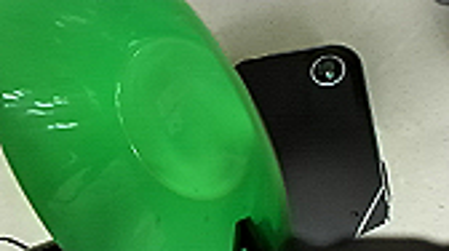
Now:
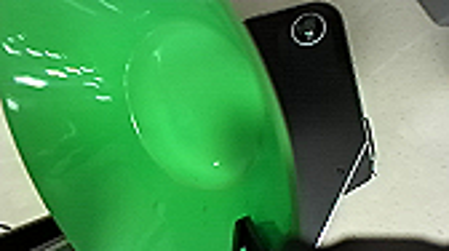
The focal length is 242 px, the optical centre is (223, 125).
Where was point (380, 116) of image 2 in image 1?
[393, 158]
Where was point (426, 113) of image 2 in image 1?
[440, 159]
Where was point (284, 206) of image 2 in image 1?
on the gripper
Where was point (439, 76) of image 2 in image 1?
out of view
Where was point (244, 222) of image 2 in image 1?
on the gripper
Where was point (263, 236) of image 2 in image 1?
on the gripper
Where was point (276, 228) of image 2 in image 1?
on the gripper
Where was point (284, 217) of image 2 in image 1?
on the gripper
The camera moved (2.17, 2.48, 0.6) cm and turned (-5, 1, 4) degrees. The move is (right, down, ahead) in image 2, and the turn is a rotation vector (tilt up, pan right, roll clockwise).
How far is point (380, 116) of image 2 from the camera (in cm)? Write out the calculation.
Match in image 1: (393, 158)
Lens distortion: small
With the camera's turn undone = (393, 158) rotated by (5, -1, -4) degrees = (387, 125)
Shift in y = 125 - 116 = 9 px, too small to triangulate
Estimated depth ≈ 63.4 cm
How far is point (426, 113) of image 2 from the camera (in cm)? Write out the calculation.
Match in image 1: (440, 159)
Lens distortion: small
With the camera's turn undone = (440, 159) rotated by (5, -1, -4) degrees = (432, 123)
Shift in y = 123 - 113 = 10 px
Pixels from centre = 123 - 125 = -2 px
Depth = (focal length × move down - pixels from centre × move ahead) / shift = (242 × 2.48 - (-2) × 0.6) / 10 = (600.16 - (-1.2)) / 10 = 601.36 / 10 = 60.1 cm
